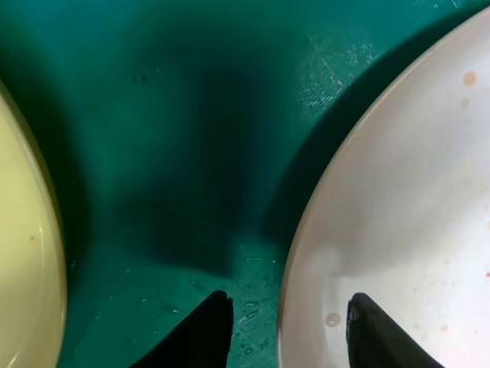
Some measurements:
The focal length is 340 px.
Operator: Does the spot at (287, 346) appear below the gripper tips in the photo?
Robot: Yes.
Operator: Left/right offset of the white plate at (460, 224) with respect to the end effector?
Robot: Right 5.1 centimetres.
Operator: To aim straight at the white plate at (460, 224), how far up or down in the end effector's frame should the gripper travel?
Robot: Up 1.9 centimetres.
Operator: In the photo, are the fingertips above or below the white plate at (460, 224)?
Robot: Below.
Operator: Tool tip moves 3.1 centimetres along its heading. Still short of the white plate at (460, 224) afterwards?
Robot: No.
